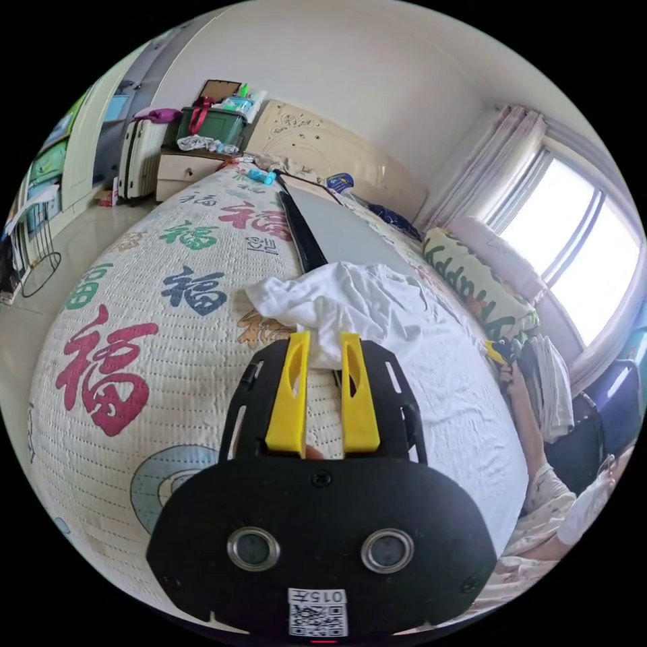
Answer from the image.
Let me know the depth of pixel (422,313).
I'd estimate 58.1 centimeters.
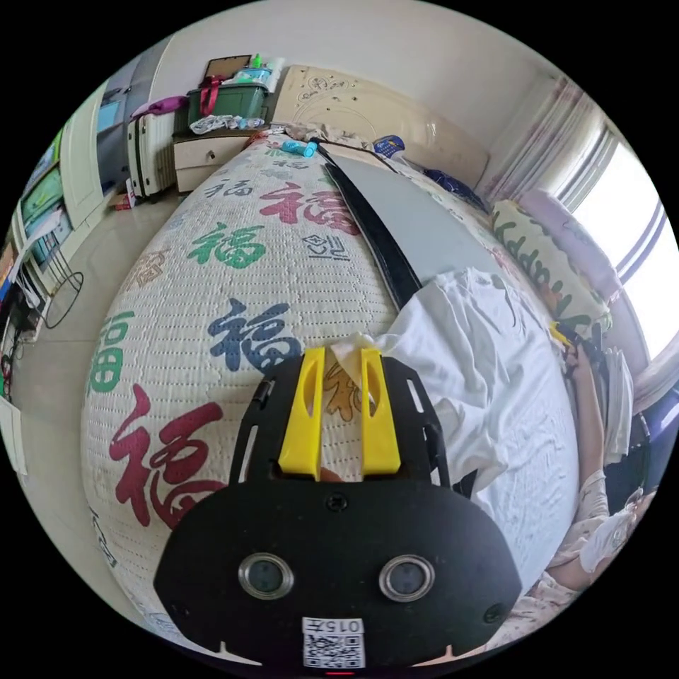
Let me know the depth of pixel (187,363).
I'd estimate 19.8 centimeters.
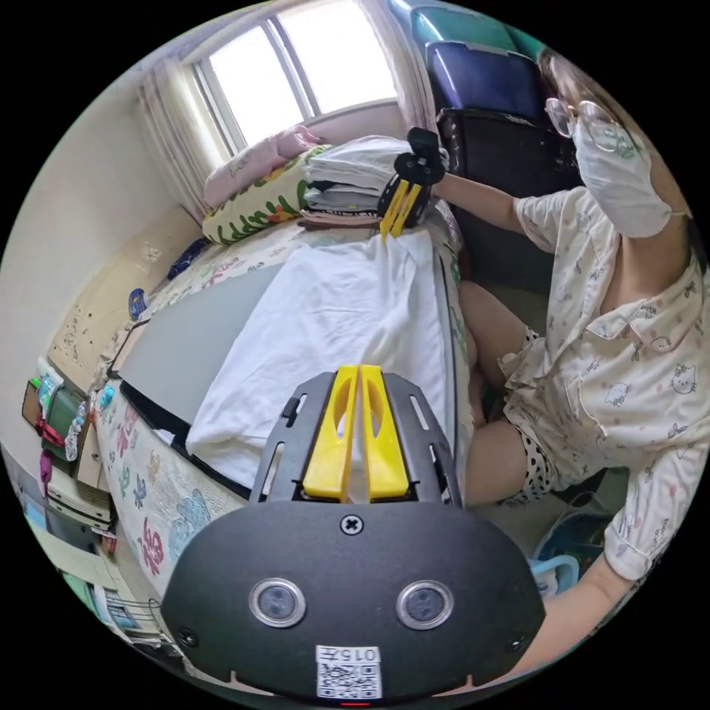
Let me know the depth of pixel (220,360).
I'd estimate 51.8 centimeters.
